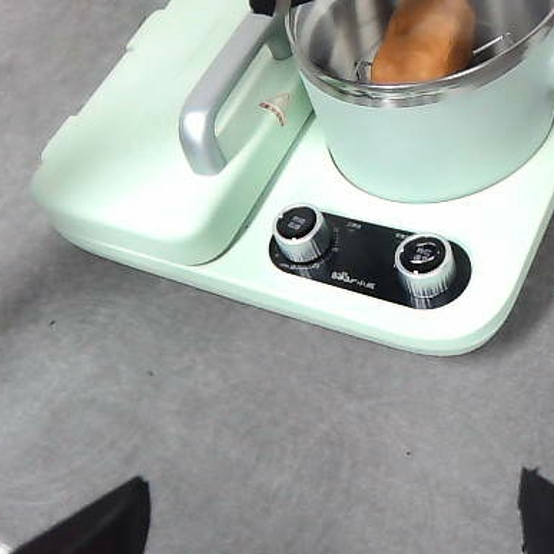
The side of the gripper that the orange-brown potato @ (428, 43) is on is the right.
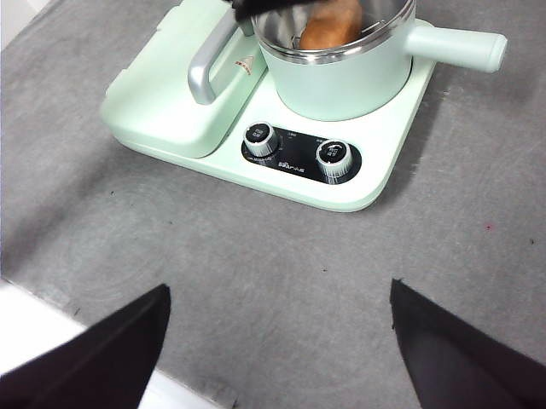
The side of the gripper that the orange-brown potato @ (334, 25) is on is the right.
